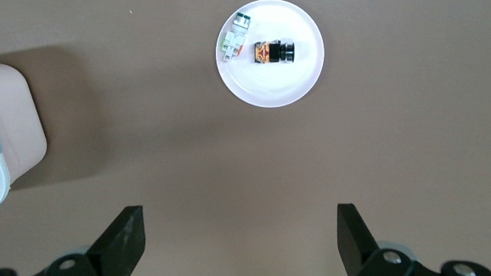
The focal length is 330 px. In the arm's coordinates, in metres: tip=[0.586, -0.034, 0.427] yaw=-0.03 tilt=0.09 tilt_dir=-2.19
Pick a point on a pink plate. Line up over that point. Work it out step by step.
Pink plate: pixel (271, 84)
Where the gripper would land: (265, 79)
Error right in the image ≈ 0.010 m
Error up in the image ≈ -0.010 m
Image right, in the arm's axes = (cos(yaw), sin(yaw)) = (cos(-0.03), sin(-0.03)) = (1.000, -0.030)
Image up, in the arm's axes = (-sin(yaw), cos(yaw)) = (0.030, 1.000)
Move = error right × image right + error up × image up = 0.010 × (1.000, -0.030) + (-0.010) × (0.030, 1.000) = (0.010, -0.010) m
Goal = tip + move = (0.586, -0.034) + (0.010, -0.010) = (0.596, -0.044) m
Distance to move = √(0.010² + (-0.010)²) = 0.014 m
Lined up to begin with (within 0.02 m)? 0.014 < 0.02, so yes
